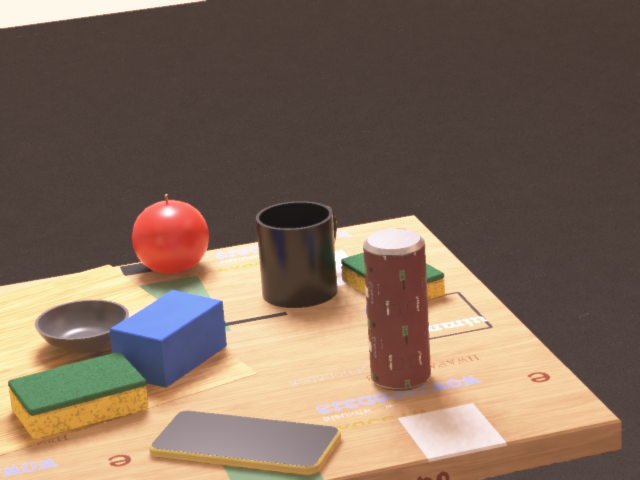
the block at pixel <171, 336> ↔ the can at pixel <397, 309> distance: 21 cm
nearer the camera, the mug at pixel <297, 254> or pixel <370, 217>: the mug at pixel <297, 254>
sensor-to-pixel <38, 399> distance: 151 cm
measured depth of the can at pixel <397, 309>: 151 cm
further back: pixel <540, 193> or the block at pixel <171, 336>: pixel <540, 193>
